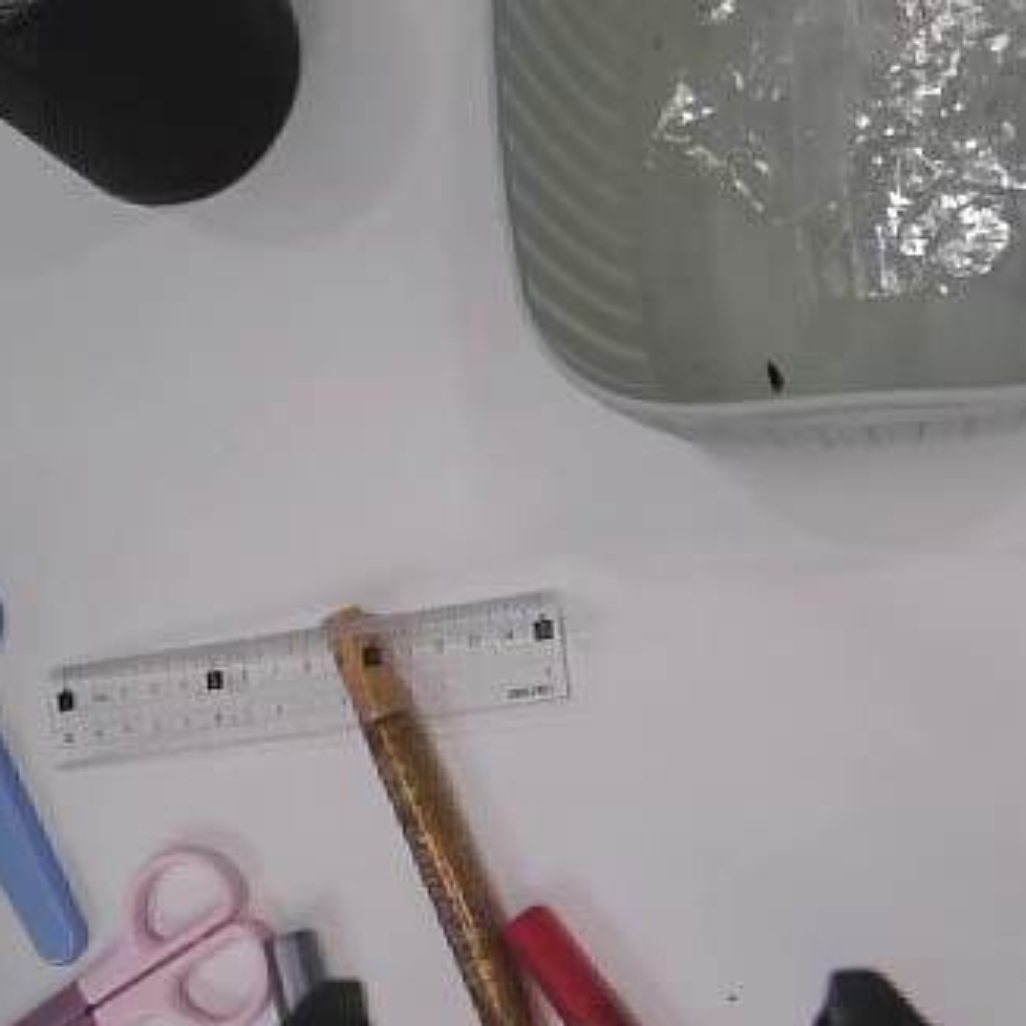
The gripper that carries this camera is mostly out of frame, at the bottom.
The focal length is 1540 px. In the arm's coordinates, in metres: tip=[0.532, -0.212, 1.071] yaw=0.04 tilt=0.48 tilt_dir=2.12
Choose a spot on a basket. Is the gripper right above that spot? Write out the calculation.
Basket: at (659, 306)
Going straight down, the gripper lands at: (833, 780)
Offset right in the image ≈ -0.045 m
Offset up in the image ≈ 0.124 m
Image right, in the arm's axes = (cos(yaw), sin(yaw)) = (cos(0.04), sin(0.04)) = (0.999, 0.040)
Image up, in the arm's axes = (-sin(yaw), cos(yaw)) = (-0.040, 0.999)
Move = offset right * image right + offset up * image up = -0.045 * (0.999, 0.040) + 0.124 * (-0.040, 0.999) = (-0.050, 0.122) m
Goal = tip + move = (0.532, -0.212) + (-0.050, 0.122) = (0.482, -0.090) m
Length of the move = sqrt((-0.050)^2 + 0.122^2) = 0.132 m
Lined up (within 0.02 m)? 0.132 >= 0.02, so no
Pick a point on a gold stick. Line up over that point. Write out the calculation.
Gold stick: at (420, 794)
Going straight down, the gripper lands at: (833, 780)
Offset right in the image ≈ -0.108 m
Offset up in the image ≈ -0.004 m
Image right, in the arm's axes = (cos(yaw), sin(yaw)) = (cos(0.04), sin(0.04)) = (0.999, 0.040)
Image up, in the arm's axes = (-sin(yaw), cos(yaw)) = (-0.040, 0.999)
Move = offset right * image right + offset up * image up = -0.108 * (0.999, 0.040) + (-0.004) * (-0.040, 0.999) = (-0.108, -0.008) m
Goal = tip + move = (0.532, -0.212) + (-0.108, -0.008) = (0.424, -0.220) m
Length of the move = sqrt((-0.108)^2 + (-0.008)^2) = 0.108 m
Lined up to begin with (within 0.02 m)? 0.108 >= 0.02, so no
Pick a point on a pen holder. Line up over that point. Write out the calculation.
Pen holder: at (162, 95)
Going straight down, the gripper lands at: (833, 780)
Offset right in the image ≈ -0.166 m
Offset up in the image ≈ 0.175 m
Image right, in the arm's axes = (cos(yaw), sin(yaw)) = (cos(0.04), sin(0.04)) = (0.999, 0.040)
Image up, in the arm's axes = (-sin(yaw), cos(yaw)) = (-0.040, 0.999)
Move = offset right * image right + offset up * image up = -0.166 * (0.999, 0.040) + 0.175 * (-0.040, 0.999) = (-0.173, 0.168) m
Goal = tip + move = (0.532, -0.212) + (-0.173, 0.168) = (0.359, -0.044) m
Length of the move = sqrt((-0.173)^2 + 0.168^2) = 0.241 m
Lined up to begin with (within 0.02 m)? 0.241 >= 0.02, so no
